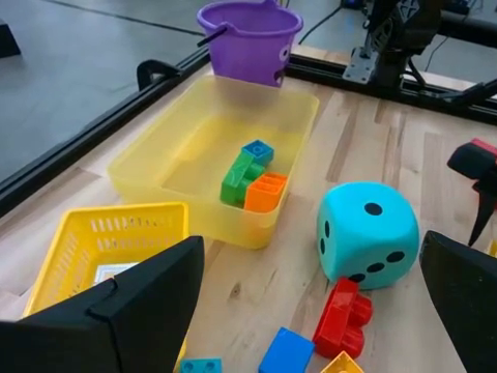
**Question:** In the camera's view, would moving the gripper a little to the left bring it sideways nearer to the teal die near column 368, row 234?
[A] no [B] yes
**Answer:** A

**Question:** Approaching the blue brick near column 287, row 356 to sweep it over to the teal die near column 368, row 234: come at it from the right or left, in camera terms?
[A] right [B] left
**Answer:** B

